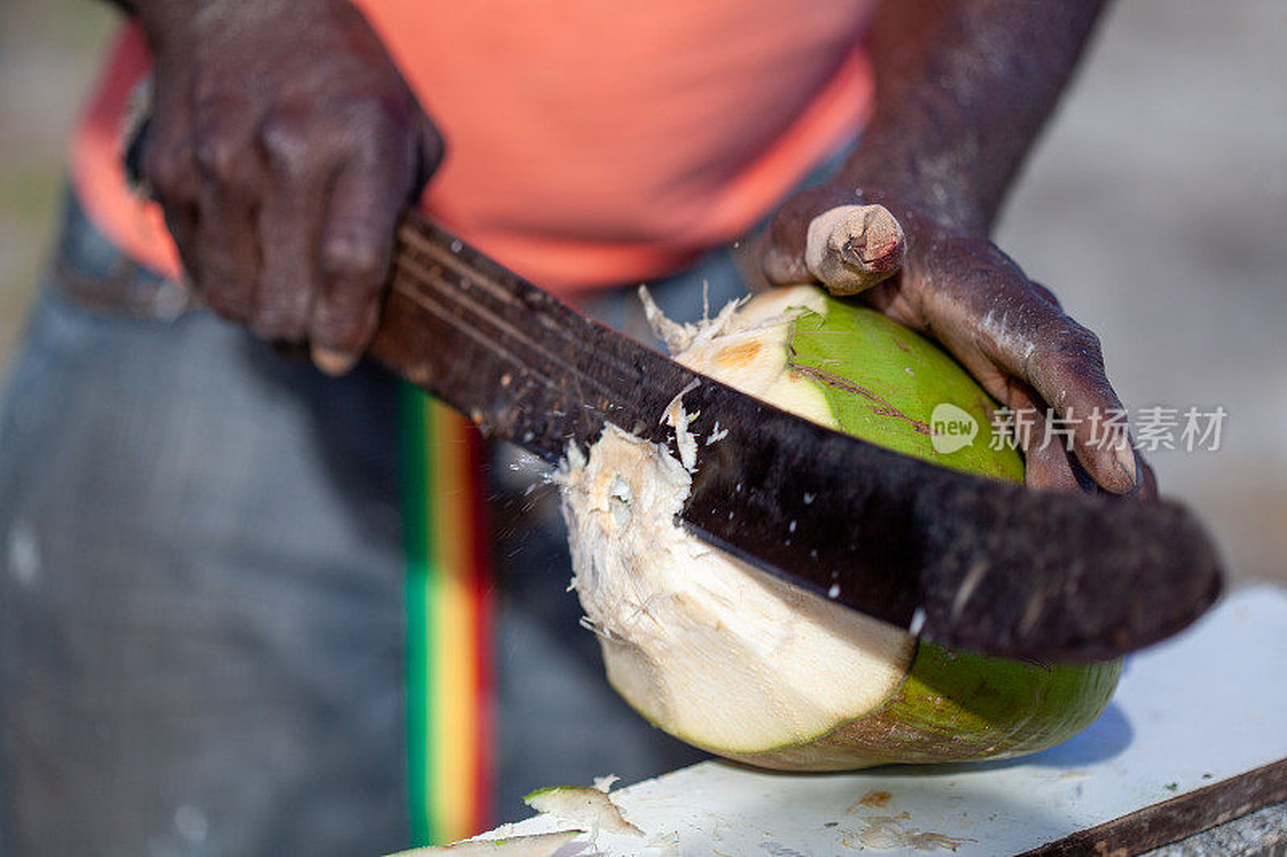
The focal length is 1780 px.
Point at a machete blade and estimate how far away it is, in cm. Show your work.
Position in the image: (803, 479)
Edge pixels: (385, 312), (1176, 627)
Apparent size = √((1176 - 385)² + (627 - 312)²) = 851 px
Actual size ≈ 30.1 cm
Depth = focal length × actual size / apparent size = 1780 × 30.1 / 851 = 63.0 cm
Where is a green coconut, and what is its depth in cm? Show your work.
Position in the image: (773, 629)
Edge pixels: (657, 315), (917, 759)
Apparent size = √((917 - 657)² + (759 - 315)²) = 515 px
Actual size ≈ 20.3 cm
Depth = focal length × actual size / apparent size = 1780 × 20.3 / 515 = 70.2 cm
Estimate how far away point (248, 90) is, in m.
0.842
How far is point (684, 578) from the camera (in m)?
0.686
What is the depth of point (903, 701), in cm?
67.8
